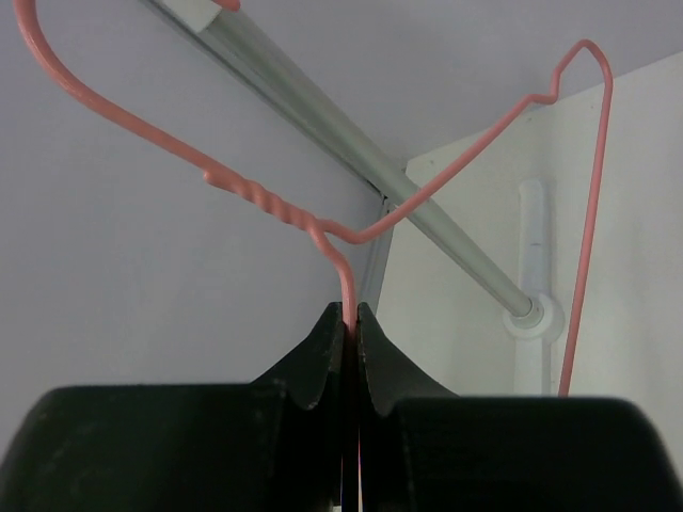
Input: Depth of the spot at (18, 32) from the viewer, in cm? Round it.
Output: 46
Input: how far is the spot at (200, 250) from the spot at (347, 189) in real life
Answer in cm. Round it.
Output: 32
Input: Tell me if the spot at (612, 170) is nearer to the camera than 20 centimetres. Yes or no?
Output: No
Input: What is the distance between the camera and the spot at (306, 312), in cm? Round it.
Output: 67
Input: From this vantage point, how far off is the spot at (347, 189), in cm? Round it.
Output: 78
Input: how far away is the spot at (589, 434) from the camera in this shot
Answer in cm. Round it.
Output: 3
